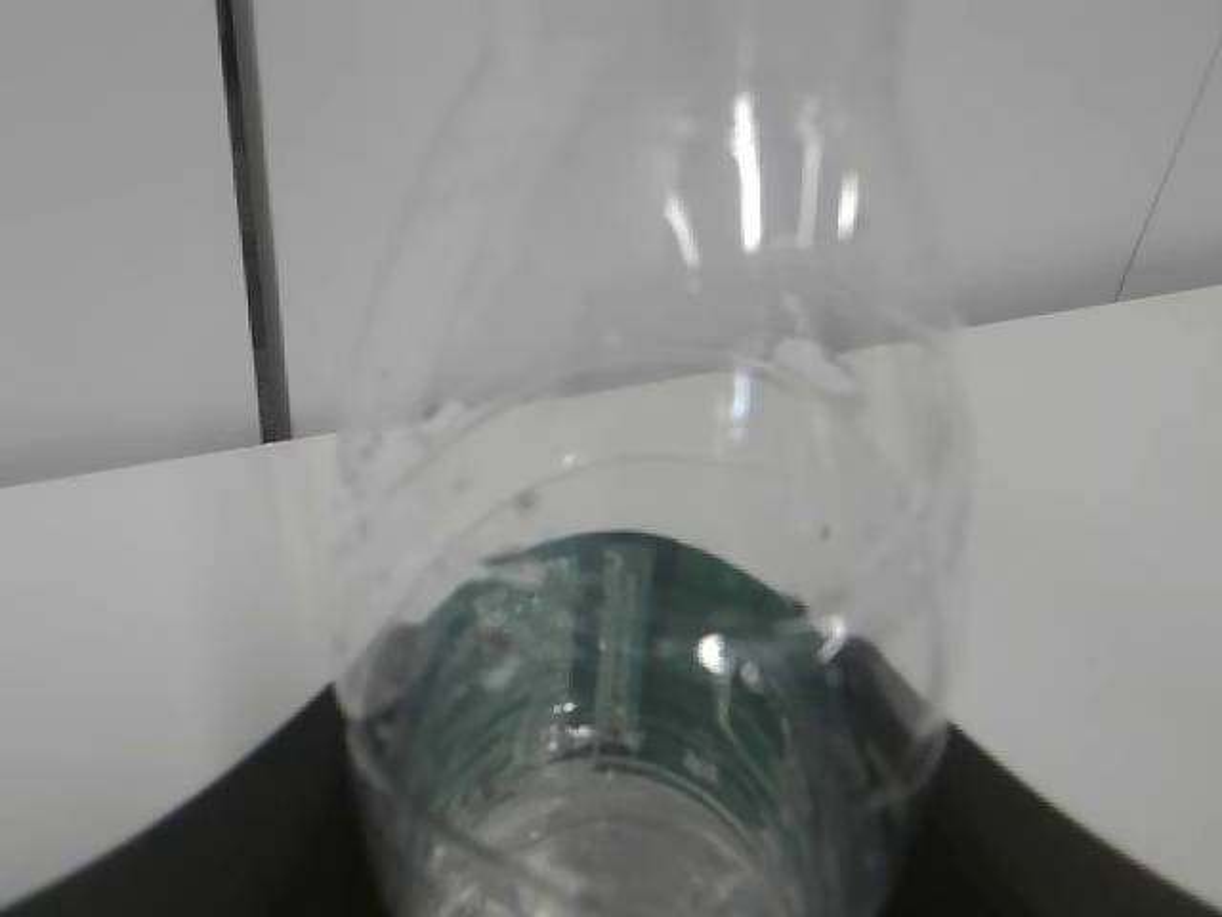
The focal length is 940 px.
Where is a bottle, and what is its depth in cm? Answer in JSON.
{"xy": [655, 430], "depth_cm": 31.2}
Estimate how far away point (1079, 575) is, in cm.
26.8
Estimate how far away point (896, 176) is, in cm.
36.1
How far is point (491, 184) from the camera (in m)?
0.279
